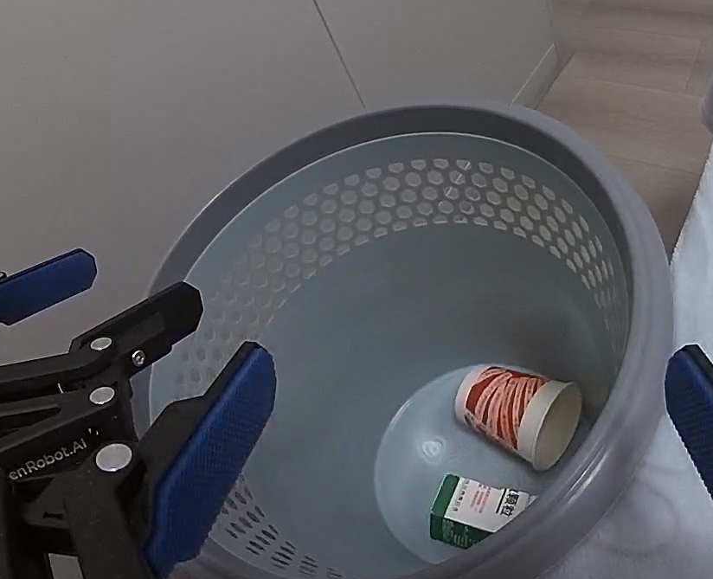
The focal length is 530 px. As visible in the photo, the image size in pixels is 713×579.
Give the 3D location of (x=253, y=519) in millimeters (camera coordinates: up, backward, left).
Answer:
(-124, -266, 60)

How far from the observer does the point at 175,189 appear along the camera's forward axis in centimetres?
48.0

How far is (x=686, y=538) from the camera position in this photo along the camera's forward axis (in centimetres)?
13.3

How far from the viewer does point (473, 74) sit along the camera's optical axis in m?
0.763

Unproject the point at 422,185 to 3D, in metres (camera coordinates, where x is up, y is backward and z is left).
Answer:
(0.064, -0.323, -0.041)

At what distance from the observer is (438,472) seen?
0.423 metres

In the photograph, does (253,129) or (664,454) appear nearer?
(664,454)

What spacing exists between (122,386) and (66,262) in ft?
0.360

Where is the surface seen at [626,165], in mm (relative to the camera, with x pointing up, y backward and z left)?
(196, -767, -438)

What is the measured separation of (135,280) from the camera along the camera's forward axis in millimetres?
481

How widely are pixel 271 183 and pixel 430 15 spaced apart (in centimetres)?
46.7

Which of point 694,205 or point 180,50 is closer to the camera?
point 694,205

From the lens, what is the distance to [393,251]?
0.369 metres

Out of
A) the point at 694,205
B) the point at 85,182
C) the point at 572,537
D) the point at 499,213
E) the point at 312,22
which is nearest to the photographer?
the point at 572,537

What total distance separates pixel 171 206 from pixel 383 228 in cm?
23.7

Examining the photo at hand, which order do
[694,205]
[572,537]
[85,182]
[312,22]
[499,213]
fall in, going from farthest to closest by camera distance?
[312,22], [85,182], [499,213], [694,205], [572,537]

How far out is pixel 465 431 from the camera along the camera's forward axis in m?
0.429

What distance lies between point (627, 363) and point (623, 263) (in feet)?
0.159

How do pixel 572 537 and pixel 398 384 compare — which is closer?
pixel 572 537

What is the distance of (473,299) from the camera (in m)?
0.389

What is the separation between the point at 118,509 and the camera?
0.231ft

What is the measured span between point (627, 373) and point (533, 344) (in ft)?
0.789

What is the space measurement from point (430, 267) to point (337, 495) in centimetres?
19.1
